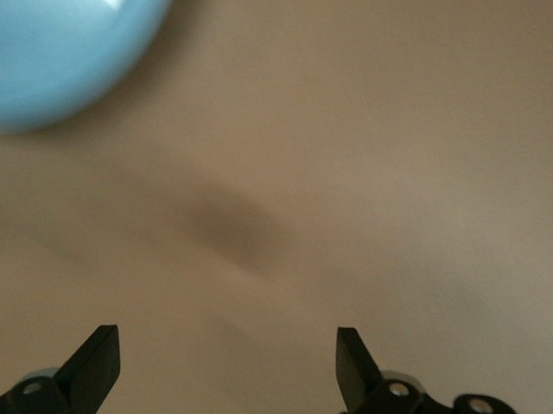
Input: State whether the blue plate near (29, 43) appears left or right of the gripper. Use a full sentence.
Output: In this image, the blue plate near (29, 43) sits on the gripper's left.
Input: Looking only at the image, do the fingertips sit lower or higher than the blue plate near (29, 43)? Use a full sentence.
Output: In the image, the fingertips appear lower than the blue plate near (29, 43).
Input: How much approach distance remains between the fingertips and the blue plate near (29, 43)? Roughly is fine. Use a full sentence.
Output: Counting only the direction the gripper points, the blue plate near (29, 43) is ahead of the jaw tips by 0.03 meters.
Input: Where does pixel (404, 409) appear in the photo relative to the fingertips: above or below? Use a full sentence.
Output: Pixel (404, 409) appears below the fingertips in the photo.
